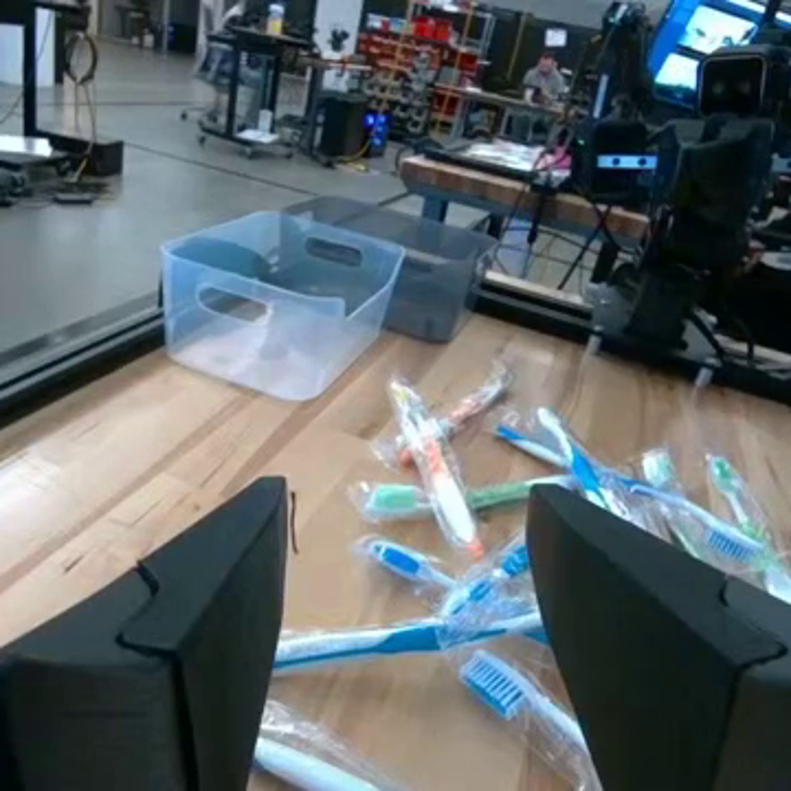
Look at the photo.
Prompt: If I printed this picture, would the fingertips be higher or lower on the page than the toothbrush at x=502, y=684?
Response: higher

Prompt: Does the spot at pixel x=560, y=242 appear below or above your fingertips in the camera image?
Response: above

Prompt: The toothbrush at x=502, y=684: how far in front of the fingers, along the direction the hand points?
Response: 140 millimetres

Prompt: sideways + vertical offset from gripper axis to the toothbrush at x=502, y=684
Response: 54 millimetres to the right, 155 millimetres down

